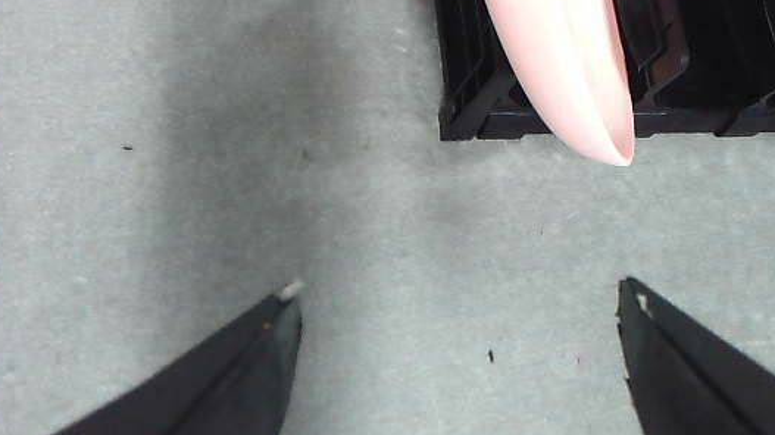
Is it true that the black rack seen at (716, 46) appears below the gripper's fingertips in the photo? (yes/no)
No.
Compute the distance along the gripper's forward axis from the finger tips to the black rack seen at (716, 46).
Around 265 millimeters.
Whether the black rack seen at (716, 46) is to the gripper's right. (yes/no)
Yes.
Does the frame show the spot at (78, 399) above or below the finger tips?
Below.
